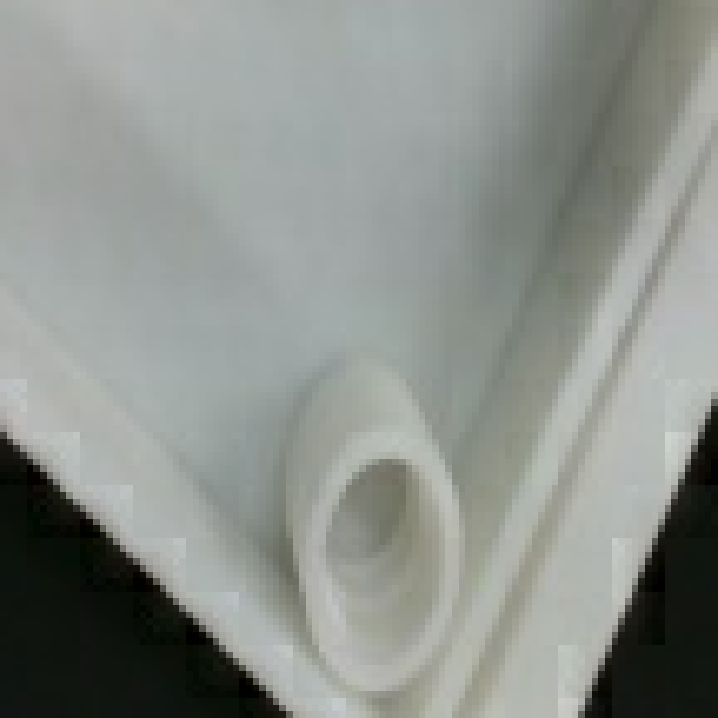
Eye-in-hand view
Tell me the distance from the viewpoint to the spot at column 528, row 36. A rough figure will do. 23 centimetres
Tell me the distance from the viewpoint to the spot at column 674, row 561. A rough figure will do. 26 centimetres
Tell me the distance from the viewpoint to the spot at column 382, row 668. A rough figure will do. 21 centimetres
